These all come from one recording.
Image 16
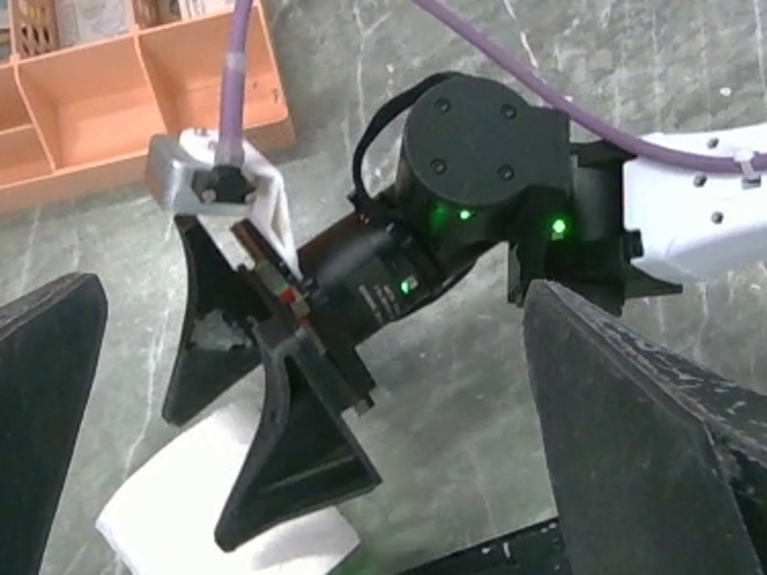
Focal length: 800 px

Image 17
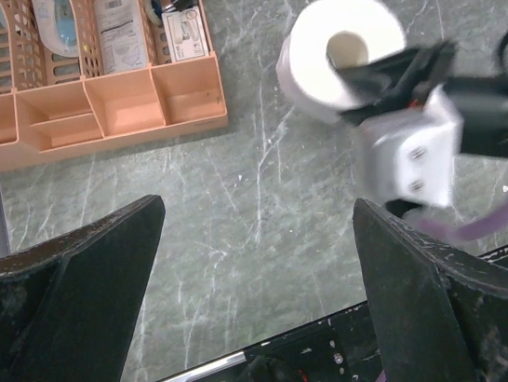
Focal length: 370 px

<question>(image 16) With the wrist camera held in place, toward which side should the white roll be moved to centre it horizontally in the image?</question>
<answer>right</answer>
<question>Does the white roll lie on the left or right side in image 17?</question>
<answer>right</answer>
